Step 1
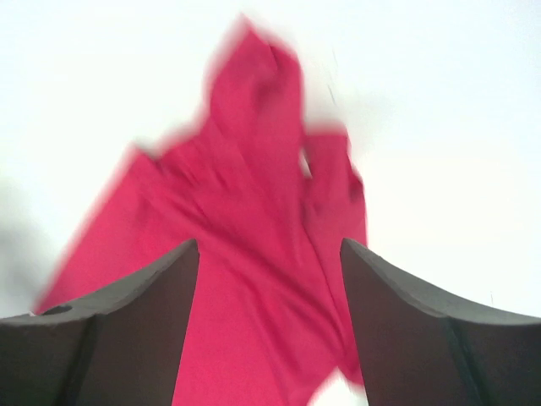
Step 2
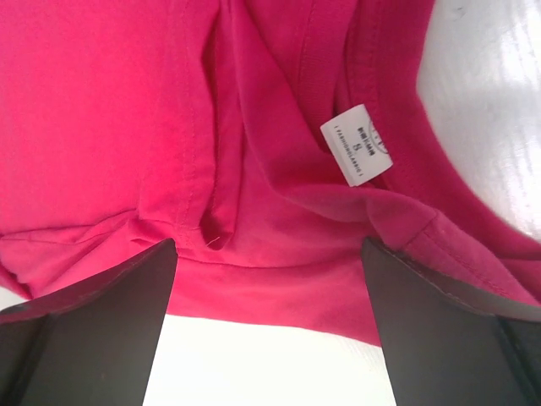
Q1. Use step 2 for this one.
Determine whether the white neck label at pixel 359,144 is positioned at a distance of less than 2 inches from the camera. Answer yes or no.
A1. No

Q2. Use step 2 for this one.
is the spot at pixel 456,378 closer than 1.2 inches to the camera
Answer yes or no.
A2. No

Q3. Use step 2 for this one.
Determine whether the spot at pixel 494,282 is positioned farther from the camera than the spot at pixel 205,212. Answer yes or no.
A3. No

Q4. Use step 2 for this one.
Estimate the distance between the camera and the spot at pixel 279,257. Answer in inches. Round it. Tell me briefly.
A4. About 6 inches.

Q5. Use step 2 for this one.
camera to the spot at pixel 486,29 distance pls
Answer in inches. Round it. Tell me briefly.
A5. Estimated at 4 inches.

